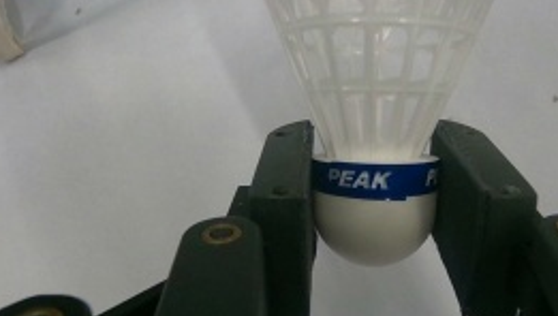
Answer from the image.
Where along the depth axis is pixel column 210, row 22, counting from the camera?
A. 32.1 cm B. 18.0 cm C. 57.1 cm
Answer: B. 18.0 cm
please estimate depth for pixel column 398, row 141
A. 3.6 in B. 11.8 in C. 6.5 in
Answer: A. 3.6 in
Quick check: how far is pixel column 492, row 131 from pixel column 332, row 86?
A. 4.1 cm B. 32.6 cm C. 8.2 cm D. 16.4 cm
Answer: C. 8.2 cm
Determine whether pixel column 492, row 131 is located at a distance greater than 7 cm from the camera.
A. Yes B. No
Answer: A. Yes
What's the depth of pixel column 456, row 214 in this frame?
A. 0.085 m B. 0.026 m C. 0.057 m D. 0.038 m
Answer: A. 0.085 m
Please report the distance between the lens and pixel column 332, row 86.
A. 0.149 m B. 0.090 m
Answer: B. 0.090 m
